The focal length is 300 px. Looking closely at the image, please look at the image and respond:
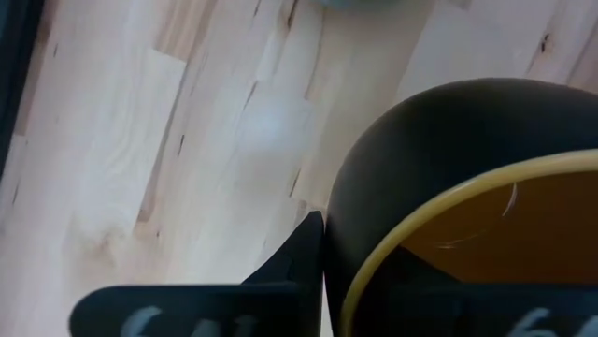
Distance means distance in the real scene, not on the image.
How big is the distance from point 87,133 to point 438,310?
0.231 meters

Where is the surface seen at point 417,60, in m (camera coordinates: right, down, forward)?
(0.072, -0.069, 0.188)

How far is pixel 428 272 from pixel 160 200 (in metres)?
0.188

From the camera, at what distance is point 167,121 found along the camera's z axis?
0.197 meters

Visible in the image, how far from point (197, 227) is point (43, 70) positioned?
142 millimetres

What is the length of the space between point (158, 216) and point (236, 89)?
0.102m

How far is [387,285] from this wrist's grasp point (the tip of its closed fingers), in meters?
0.051

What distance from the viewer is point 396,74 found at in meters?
0.190

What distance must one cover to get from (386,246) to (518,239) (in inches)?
3.96

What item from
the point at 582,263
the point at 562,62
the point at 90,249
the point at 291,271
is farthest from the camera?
the point at 90,249

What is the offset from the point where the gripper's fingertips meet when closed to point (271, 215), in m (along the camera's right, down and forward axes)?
(-0.031, 0.011, 0.095)

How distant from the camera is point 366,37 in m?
0.187

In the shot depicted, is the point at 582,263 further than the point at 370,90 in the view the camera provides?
No

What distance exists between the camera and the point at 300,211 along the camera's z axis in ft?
0.668

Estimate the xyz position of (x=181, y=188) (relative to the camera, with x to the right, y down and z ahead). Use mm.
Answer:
(-81, 12, 203)

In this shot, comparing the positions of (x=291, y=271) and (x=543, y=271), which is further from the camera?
(x=543, y=271)

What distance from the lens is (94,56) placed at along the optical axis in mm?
193

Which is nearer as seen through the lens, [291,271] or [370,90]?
[291,271]

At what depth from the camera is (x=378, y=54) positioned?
18.9cm

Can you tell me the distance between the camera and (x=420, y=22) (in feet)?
0.608

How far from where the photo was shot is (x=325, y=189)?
0.201m

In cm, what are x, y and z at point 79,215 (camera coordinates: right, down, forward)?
(-15.4, 3.1, 20.8)

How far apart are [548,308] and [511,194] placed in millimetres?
114

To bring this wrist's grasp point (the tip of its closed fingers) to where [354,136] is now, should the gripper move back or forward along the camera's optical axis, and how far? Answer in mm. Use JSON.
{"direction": "forward", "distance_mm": 86}

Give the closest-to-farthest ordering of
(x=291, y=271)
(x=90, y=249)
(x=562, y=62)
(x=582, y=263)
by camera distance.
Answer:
(x=291, y=271) < (x=582, y=263) < (x=562, y=62) < (x=90, y=249)

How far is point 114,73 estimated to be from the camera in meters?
0.194

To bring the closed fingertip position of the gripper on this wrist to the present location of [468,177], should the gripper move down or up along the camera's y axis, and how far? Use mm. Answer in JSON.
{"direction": "up", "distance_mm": 18}
